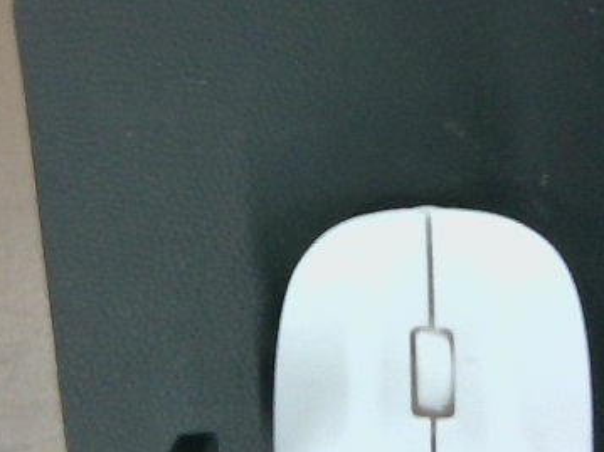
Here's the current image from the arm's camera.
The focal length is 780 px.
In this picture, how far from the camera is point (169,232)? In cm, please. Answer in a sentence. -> The distance between the camera and point (169,232) comes out to 16.3 cm.
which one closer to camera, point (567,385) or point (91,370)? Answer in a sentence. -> Of point (567,385) and point (91,370), the one in front from the camera's view is point (567,385).
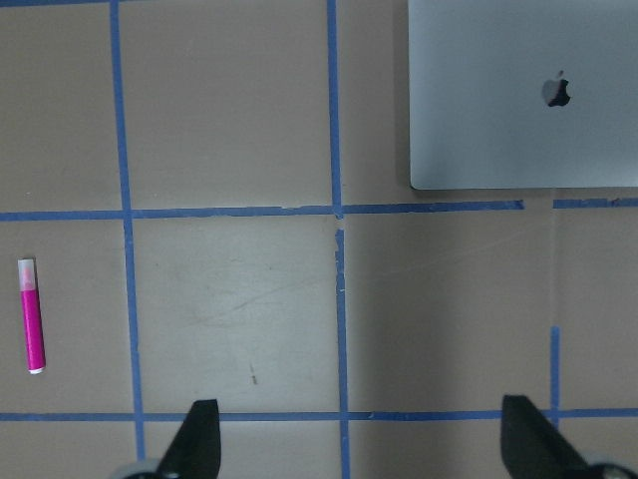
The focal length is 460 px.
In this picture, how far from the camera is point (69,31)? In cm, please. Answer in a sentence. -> The distance between the camera and point (69,31) comes out to 51.2 cm.
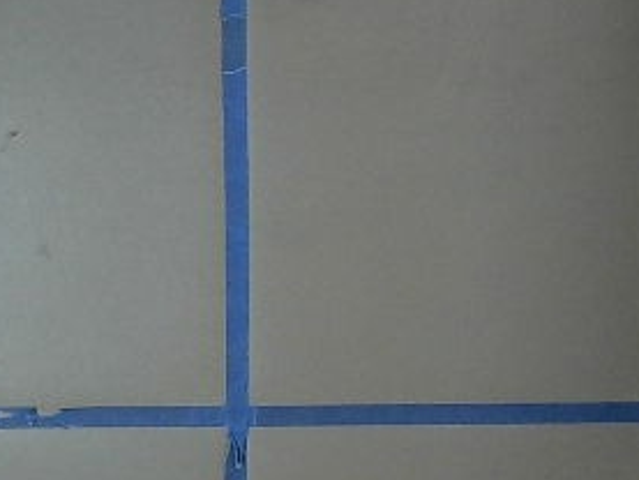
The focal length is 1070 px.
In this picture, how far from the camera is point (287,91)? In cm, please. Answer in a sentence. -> The distance between the camera and point (287,91) comes out to 44.2 cm.
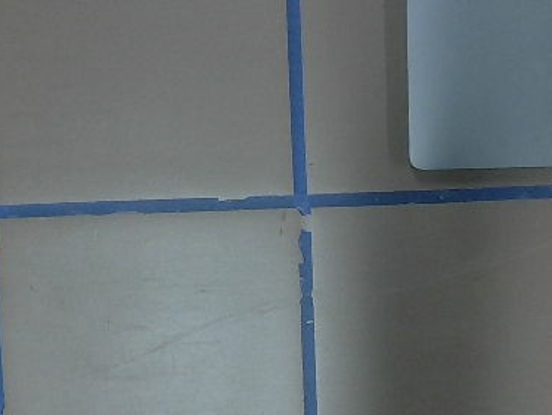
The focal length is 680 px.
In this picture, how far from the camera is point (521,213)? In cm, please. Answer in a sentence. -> The distance between the camera and point (521,213) comes out to 49.9 cm.
